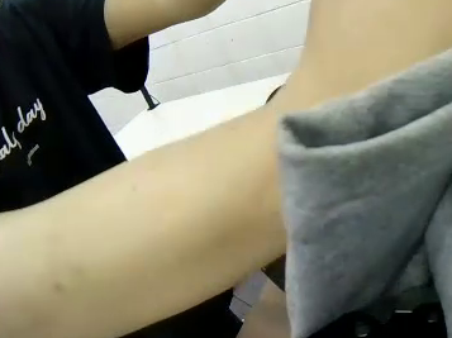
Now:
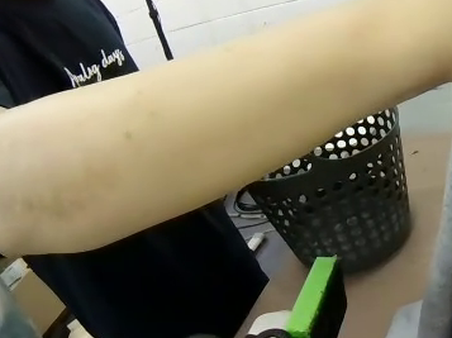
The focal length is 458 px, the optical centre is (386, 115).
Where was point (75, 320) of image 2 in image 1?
out of view
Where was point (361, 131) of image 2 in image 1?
hidden
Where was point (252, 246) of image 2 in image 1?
hidden
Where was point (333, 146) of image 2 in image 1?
hidden
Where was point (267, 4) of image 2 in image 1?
[234, 20]
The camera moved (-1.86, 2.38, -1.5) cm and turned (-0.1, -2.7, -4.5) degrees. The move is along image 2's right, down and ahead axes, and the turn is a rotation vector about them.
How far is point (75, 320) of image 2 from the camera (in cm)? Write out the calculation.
In image 1: out of view, so can't triangulate
Estimated depth ≈ 164.7 cm
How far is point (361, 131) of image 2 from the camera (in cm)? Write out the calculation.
In image 1: hidden, so can't triangulate
Estimated depth ≈ 73.1 cm
